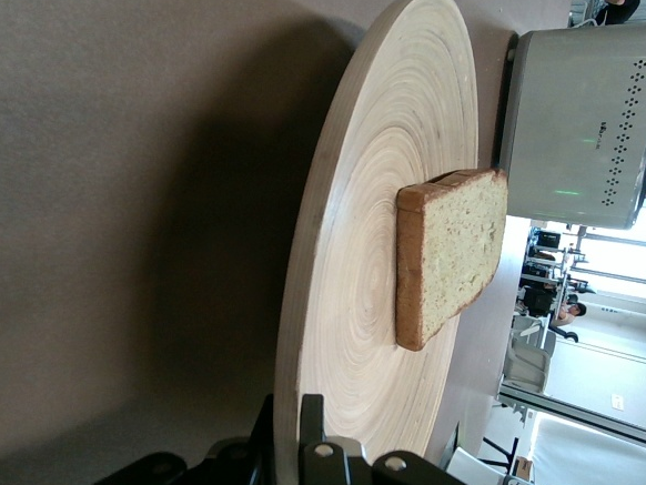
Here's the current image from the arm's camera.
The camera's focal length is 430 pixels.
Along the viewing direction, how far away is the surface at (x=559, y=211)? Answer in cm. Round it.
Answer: The depth is 58 centimeters.
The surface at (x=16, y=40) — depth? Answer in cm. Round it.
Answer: 10 centimeters or so.
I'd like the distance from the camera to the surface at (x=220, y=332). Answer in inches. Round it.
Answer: 7 inches or so.
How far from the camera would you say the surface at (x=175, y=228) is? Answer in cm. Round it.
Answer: It's roughly 15 centimeters from the lens.
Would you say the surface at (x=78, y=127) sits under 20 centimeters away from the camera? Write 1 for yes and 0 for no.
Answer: 1
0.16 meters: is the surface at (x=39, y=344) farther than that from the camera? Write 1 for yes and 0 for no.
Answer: 0
